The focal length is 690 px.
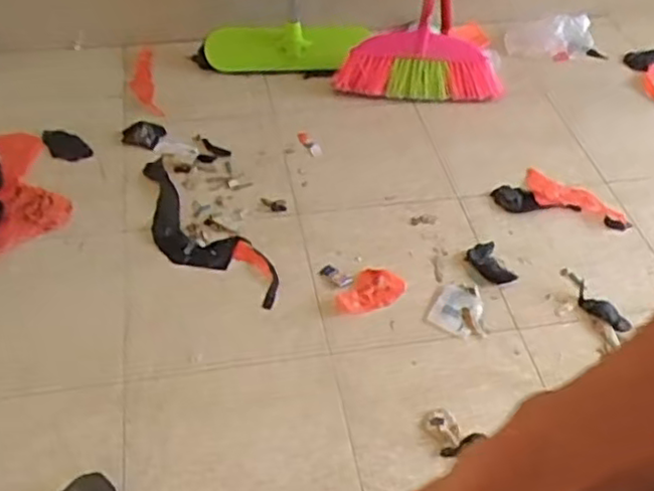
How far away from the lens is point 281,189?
1182 mm

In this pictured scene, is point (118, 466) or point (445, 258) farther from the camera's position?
point (445, 258)

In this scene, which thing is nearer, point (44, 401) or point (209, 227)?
point (44, 401)

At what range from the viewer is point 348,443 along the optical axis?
92.4 centimetres

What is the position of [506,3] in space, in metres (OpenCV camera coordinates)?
(0.412, -0.555, 1.586)

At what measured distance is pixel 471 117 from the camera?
1389mm

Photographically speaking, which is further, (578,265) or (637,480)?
(578,265)

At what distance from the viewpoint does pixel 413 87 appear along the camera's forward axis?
1.40 m

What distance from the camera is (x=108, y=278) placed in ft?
3.29

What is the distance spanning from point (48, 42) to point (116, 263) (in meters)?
0.57

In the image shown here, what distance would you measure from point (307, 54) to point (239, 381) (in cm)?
73.7

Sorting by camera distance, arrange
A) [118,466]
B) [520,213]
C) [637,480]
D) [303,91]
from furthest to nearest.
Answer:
1. [303,91]
2. [520,213]
3. [118,466]
4. [637,480]

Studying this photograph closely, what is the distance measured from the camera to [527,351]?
1.04 meters

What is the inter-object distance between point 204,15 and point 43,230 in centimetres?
67.9

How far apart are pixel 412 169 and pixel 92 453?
72.7 centimetres

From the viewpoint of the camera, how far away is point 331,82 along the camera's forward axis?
1378 millimetres

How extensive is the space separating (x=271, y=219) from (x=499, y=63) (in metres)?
0.69

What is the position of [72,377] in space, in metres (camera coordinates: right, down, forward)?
(-0.331, 0.172, 0.900)

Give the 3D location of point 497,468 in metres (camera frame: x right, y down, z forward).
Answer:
(0.066, 0.086, 0.267)

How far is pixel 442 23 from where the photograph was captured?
150.3cm

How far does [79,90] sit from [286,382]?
625mm

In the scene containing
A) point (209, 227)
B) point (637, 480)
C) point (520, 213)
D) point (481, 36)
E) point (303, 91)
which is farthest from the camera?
point (481, 36)

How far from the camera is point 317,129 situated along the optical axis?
1.29m
